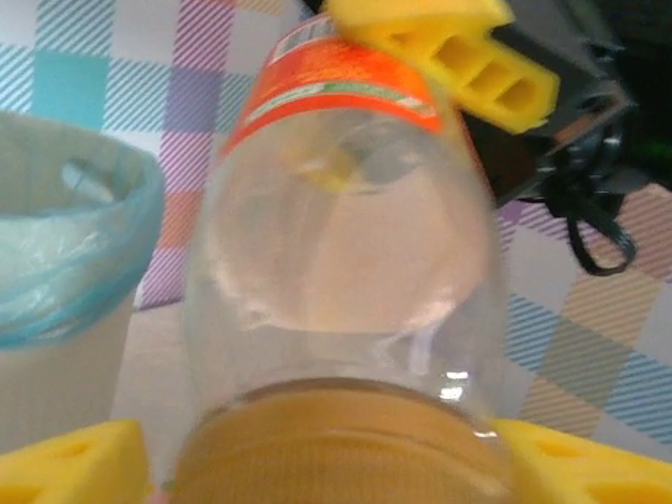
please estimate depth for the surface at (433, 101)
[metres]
About 0.122 metres
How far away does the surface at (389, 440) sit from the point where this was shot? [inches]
About 2.6 inches
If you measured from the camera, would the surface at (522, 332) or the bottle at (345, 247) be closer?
The bottle at (345, 247)
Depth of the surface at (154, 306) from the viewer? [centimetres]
About 85.5 centimetres
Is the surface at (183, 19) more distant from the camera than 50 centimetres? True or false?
True
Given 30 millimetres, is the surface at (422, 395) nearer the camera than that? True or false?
False
